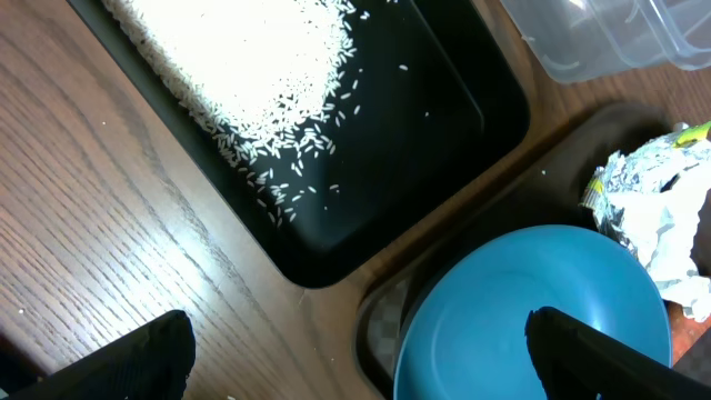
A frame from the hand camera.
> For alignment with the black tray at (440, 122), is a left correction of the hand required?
no
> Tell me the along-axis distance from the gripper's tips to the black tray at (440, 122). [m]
0.185 m
